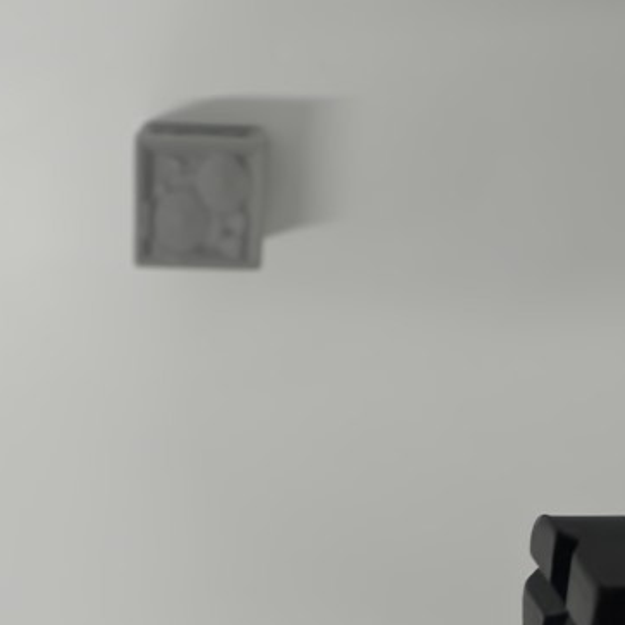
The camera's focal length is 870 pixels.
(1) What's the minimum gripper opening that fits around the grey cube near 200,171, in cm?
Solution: 5.1
